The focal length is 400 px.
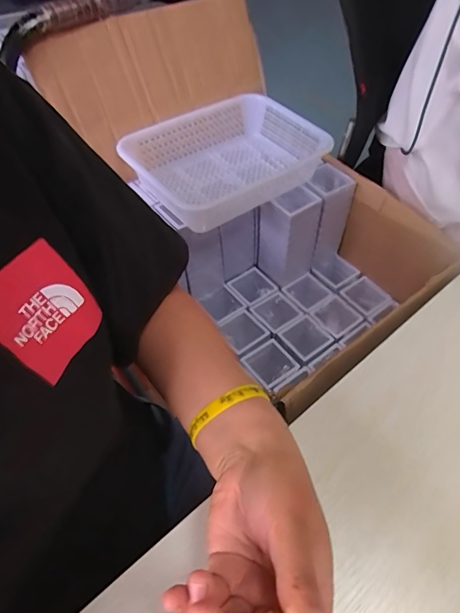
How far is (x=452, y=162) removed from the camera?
0.770 m

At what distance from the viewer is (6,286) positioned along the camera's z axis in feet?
0.714

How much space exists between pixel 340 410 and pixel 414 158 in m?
0.640

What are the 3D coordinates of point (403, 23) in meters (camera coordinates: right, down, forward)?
(0.385, -0.620, 0.927)

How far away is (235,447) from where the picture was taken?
0.262m

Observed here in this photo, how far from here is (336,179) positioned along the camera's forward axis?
0.907m

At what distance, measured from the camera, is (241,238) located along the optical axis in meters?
0.958

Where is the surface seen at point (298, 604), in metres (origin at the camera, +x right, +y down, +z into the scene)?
(0.030, 0.133, 0.166)

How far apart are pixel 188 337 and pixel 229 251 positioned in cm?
65.5

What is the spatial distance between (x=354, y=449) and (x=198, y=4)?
2.986 ft

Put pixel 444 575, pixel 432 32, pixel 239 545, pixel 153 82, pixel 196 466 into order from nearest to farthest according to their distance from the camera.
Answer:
pixel 239 545 < pixel 444 575 < pixel 196 466 < pixel 432 32 < pixel 153 82

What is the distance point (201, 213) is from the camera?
76.1cm

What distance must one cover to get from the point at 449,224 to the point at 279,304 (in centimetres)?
38.0

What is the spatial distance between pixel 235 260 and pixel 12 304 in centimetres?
77.6

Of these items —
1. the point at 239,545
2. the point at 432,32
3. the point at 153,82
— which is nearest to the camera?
the point at 239,545

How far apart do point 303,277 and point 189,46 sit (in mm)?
528

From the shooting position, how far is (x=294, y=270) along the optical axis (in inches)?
36.65

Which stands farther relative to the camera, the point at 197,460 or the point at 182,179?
the point at 182,179

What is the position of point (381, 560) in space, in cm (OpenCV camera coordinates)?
(11.0, 18.5, 27.0)

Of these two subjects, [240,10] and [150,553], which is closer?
[150,553]

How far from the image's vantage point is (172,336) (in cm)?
35.4

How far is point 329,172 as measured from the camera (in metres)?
0.912
